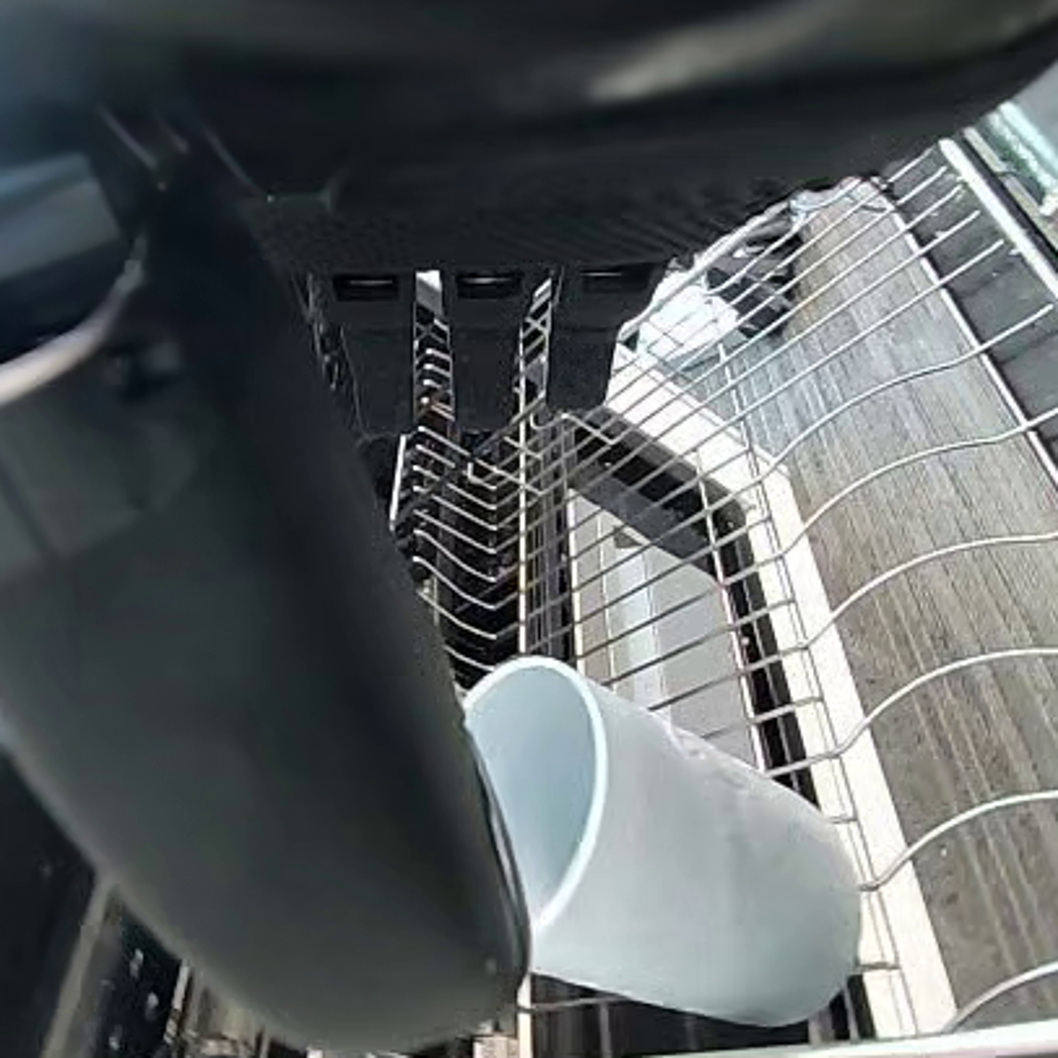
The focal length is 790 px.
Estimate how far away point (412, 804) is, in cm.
6.9
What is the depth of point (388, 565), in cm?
6.8
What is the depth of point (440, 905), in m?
0.075
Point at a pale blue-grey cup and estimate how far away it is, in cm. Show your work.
Pixel: (674, 843)
Edge pixels: (579, 983), (708, 745)
Apparent size = sqrt((708 - 579)**2 + (983 - 745)**2) = 271 px
Physical size ~ 7.3 cm
Distance from the camera = focal length * physical size / apparent size = 790 * 7.3 / 271 = 21.3 cm
